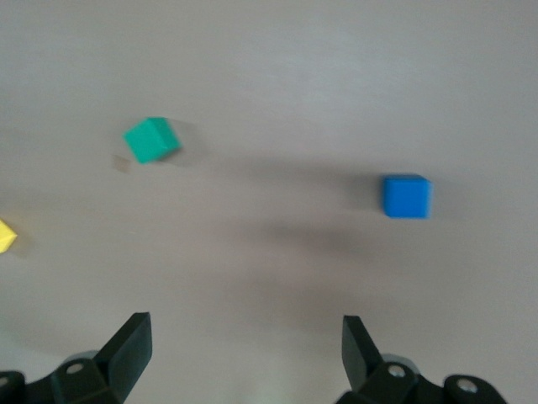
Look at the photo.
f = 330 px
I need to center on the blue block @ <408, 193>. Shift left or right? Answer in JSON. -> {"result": "right"}
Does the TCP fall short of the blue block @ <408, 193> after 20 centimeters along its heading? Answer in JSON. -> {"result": true}
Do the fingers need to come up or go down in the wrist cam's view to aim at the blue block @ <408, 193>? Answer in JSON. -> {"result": "up"}
